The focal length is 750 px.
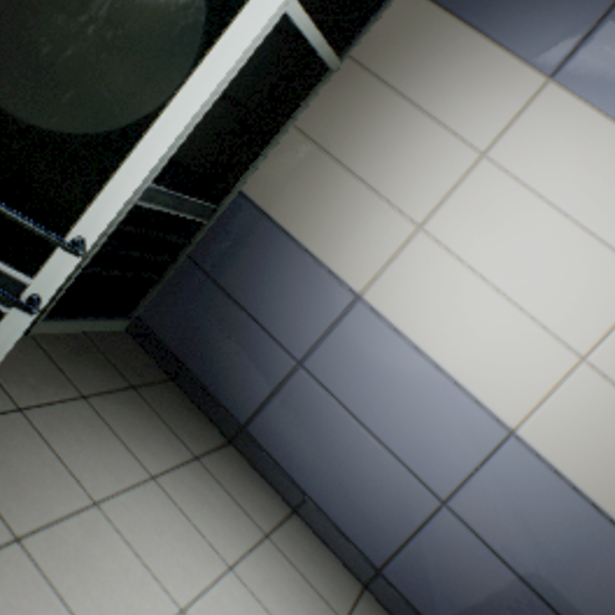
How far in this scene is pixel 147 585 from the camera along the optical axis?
280 centimetres

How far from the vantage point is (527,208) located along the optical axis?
157 inches

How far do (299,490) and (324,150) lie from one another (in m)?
1.89

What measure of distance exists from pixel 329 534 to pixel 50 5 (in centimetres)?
326

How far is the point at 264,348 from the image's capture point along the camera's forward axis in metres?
4.34

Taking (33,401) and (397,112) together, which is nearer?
(33,401)

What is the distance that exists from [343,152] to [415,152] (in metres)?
0.39

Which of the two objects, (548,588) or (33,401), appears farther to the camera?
(548,588)

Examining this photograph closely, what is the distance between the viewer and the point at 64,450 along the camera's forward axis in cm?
304

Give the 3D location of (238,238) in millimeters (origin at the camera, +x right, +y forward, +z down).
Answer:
(-426, 4375, -421)

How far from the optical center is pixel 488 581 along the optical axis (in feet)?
13.3

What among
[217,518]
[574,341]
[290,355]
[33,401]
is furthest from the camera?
[290,355]

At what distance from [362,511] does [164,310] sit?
157 cm

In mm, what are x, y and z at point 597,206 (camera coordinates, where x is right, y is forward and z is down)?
(1389, 3911, -529)

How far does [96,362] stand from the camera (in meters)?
3.90

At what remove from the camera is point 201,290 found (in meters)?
4.43

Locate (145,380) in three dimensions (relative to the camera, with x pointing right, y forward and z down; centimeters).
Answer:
(-93, 418, 40)

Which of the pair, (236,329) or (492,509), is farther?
(236,329)

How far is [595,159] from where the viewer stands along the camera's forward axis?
12.8 ft

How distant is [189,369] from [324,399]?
2.69ft

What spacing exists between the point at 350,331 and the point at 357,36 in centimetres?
166

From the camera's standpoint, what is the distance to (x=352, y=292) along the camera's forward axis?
421 cm

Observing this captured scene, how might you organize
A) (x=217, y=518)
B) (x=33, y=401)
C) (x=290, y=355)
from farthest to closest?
(x=290, y=355) > (x=217, y=518) > (x=33, y=401)
